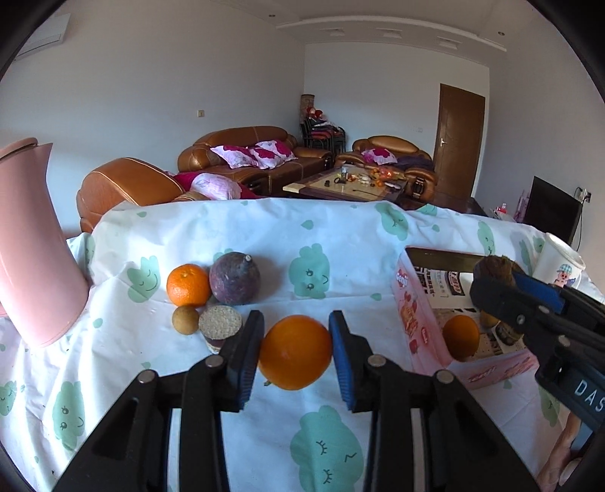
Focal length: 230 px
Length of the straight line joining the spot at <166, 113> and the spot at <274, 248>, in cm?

roughly 255.9 centimetres

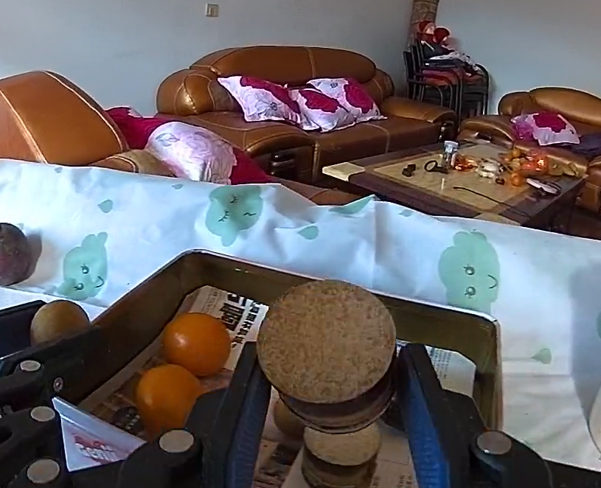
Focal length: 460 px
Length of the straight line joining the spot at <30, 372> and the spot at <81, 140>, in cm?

roughly 120.7 centimetres

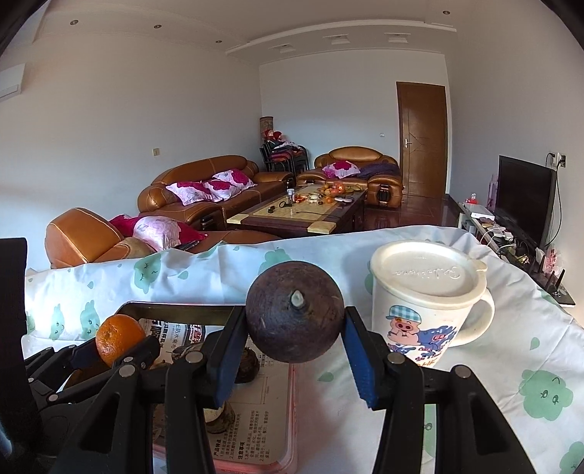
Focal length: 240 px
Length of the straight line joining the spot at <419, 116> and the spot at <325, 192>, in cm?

roughly 296.4 centimetres

